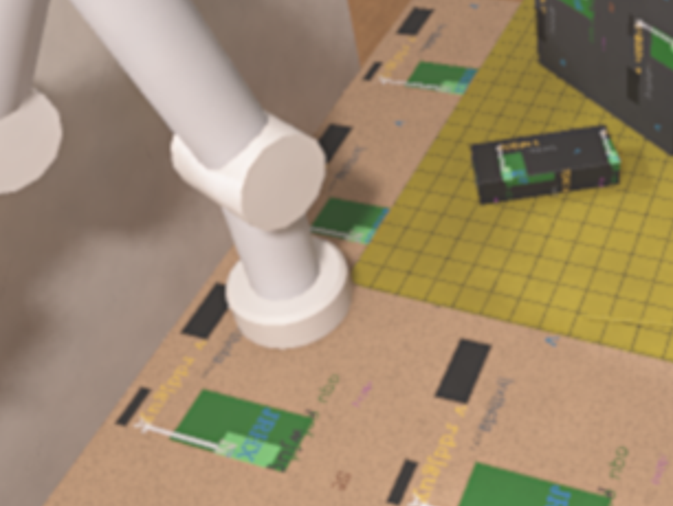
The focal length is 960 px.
Q1. Tell me how far into the scene the surface at (236, 181) sits, measured from the camera. Round it.
A1. 62 cm

Q2. Estimate the camera's range to the surface at (291, 240). Round it.
A2. 69 cm

Q3. Give me the range from the camera to the box @ (544, 163). Round it.
A3. 79 cm

Q4. distance from camera to the surface at (511, 289)? Round it.
A4. 73 cm

Q5. Please give distance of the box @ (544, 163) from the surface at (511, 289). Round it.
A5. 12 cm

Q6. Depth reading at the surface at (284, 291)? Round it.
A6. 72 cm

Q7. Is the surface at (258, 60) further away from the camera than the surface at (495, 355)? (Y/N)
A7. Y

Q8. the depth at the surface at (401, 82)? Round it.
A8. 95 cm

